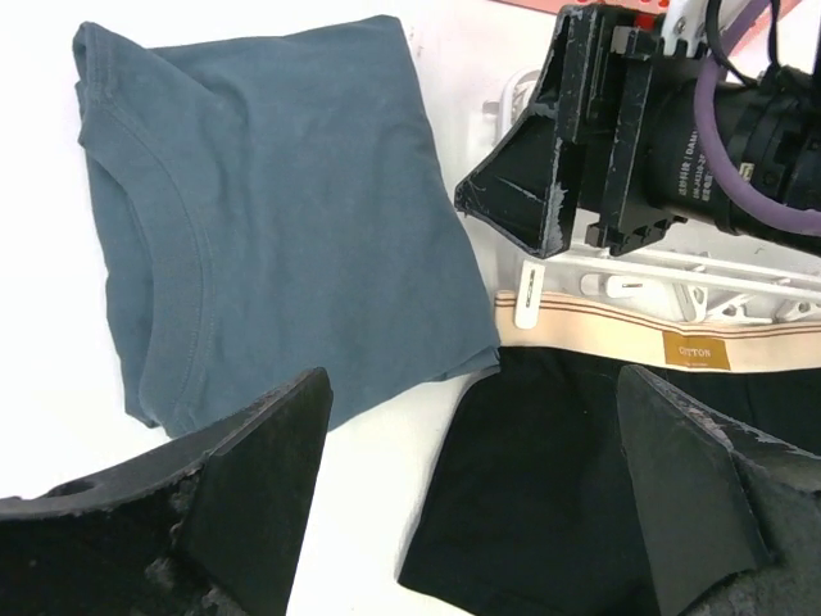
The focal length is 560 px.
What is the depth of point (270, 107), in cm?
33.0
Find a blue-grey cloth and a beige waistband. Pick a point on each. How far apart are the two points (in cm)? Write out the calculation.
Blue-grey cloth: pixel (289, 249), depth ≈ 31.5 cm
Beige waistband: pixel (583, 326), depth ≈ 36.5 cm
Gap in the image plane ≈ 18.2 cm
Depth gap = 36.5 - 31.5 = 5.0 cm
Total distance = √(gap in the image plane² + depth gap²) = √(18.2² + 5.0²) = 18.9 cm
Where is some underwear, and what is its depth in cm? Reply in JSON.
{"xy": [526, 548], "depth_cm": 32.9}
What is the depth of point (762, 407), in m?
0.387
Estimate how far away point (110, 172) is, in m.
0.306
